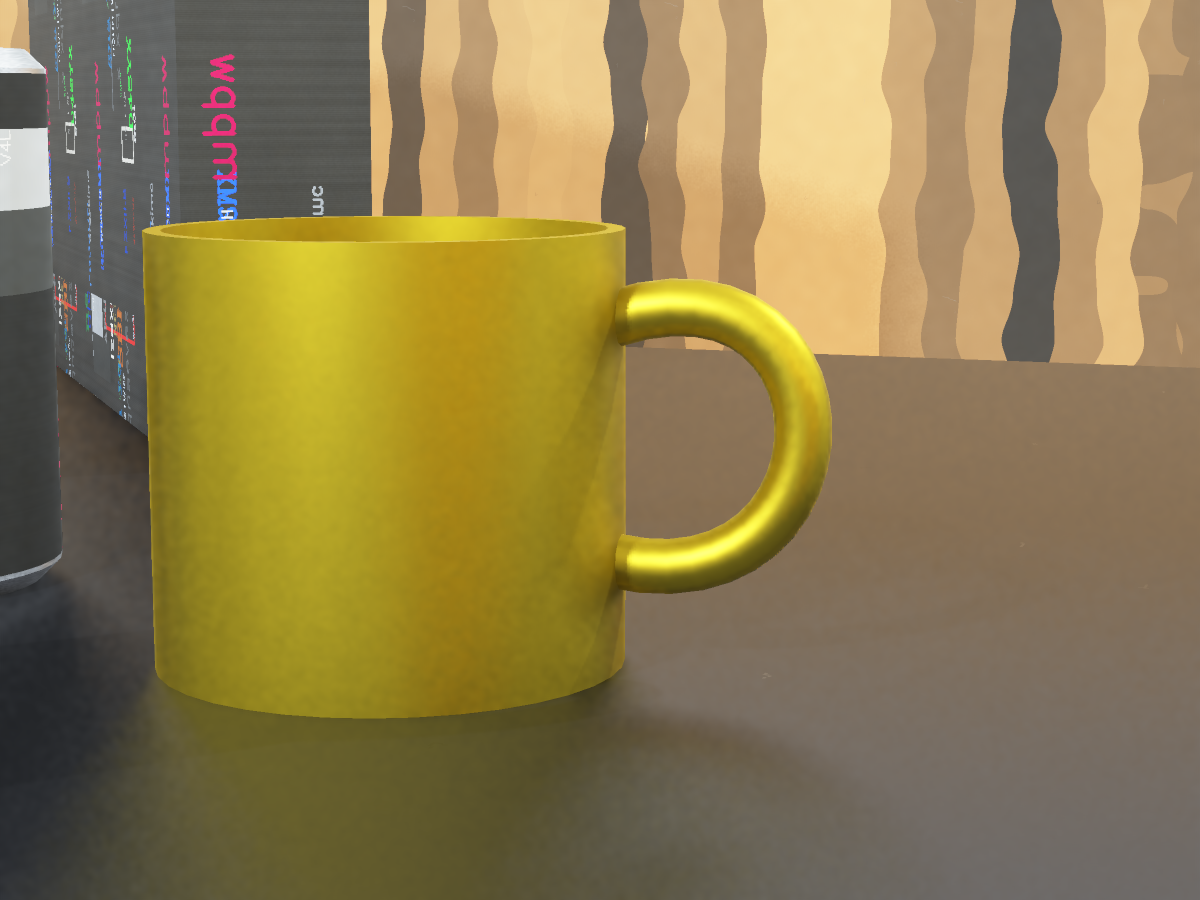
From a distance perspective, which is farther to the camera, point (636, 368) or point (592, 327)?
point (636, 368)

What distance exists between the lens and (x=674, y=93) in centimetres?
127.7

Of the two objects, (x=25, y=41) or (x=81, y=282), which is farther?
(x=25, y=41)

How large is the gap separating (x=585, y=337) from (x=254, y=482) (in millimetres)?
60

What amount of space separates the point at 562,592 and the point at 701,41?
908 mm

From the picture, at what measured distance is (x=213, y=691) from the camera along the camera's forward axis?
39.3cm

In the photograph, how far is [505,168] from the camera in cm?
131.6

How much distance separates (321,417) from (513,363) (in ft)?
0.106

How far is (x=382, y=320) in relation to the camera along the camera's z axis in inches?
14.73

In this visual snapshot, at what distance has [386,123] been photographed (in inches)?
52.59

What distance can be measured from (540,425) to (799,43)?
89.6 centimetres

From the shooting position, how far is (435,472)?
0.379 m

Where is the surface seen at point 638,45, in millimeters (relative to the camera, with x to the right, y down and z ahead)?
(21, -220, 1280)

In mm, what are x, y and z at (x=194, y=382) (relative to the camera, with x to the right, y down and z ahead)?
(-67, -11, 387)

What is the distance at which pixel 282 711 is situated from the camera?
1.267 feet

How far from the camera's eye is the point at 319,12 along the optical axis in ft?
2.074

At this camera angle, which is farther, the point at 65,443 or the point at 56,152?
the point at 56,152

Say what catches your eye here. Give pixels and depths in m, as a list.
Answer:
- mug (425, 458): 0.378 m
